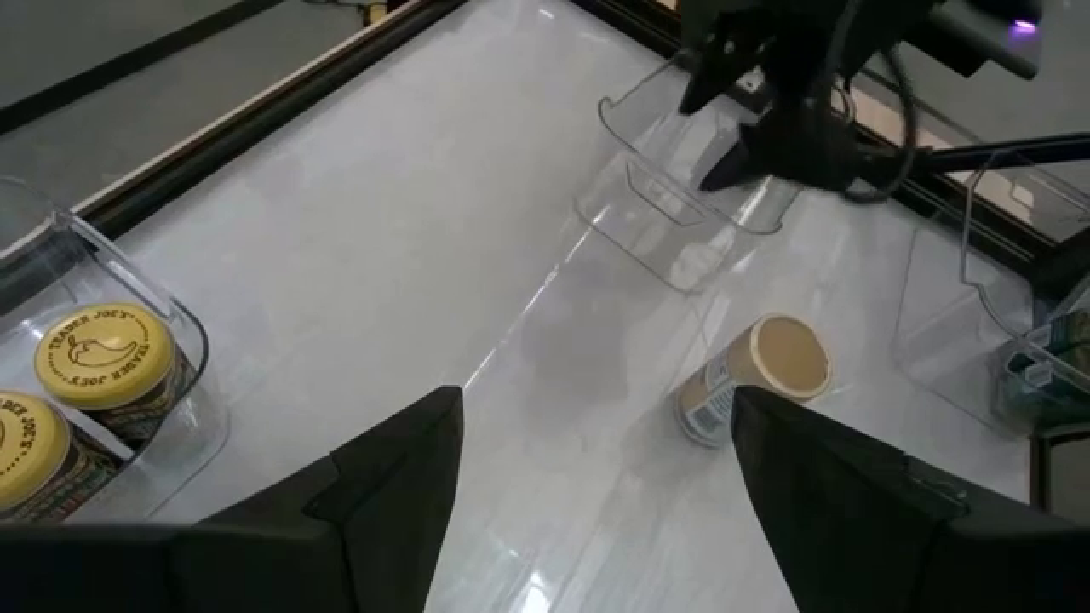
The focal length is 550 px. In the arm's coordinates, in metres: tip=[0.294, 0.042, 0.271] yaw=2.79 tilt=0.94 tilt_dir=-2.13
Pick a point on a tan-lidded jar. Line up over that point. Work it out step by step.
Tan-lidded jar: pixel (774, 358)
Spot straight below the gripper: (445, 576)
Error right in the picture ~ 0.180 m
Error up in the picture ~ 0.118 m
Picture right, in the arm's axes = (cos(yaw), sin(yaw)) = (cos(2.79), sin(2.79)) = (-0.939, 0.344)
Picture up, in the arm's axes = (-sin(yaw), cos(yaw)) = (-0.344, -0.939)
Move = error right * picture right + error up * picture up = 0.180 * (-0.939, 0.344) + 0.118 * (-0.344, -0.939) = (-0.210, -0.049) m
Goal = tip + move = (0.294, 0.042) + (-0.210, -0.049) = (0.084, -0.007) m
Distance to move = sqrt((-0.210)**2 + (-0.049)**2) = 0.216 m
Lined up before the move (within 0.02 m)? 0.216 >= 0.02, so no
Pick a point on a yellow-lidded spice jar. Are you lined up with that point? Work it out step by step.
Yellow-lidded spice jar: pixel (111, 365)
Spot straight below the gripper: (445, 576)
Error right in the picture ~ -0.167 m
Error up in the picture ~ 0.066 m
Picture right, in the arm's axes = (cos(yaw), sin(yaw)) = (cos(2.79), sin(2.79)) = (-0.939, 0.344)
Picture up, in the arm's axes = (-sin(yaw), cos(yaw)) = (-0.344, -0.939)
Move = error right * picture right + error up * picture up = -0.167 * (-0.939, 0.344) + 0.066 * (-0.344, -0.939) = (0.134, -0.119) m
Goal = tip + move = (0.294, 0.042) + (0.134, -0.119) = (0.428, -0.077) m
Distance to move = sqrt(0.134**2 + (-0.119)**2) = 0.179 m
Lined up (within 0.02 m)? 0.179 >= 0.02, so no
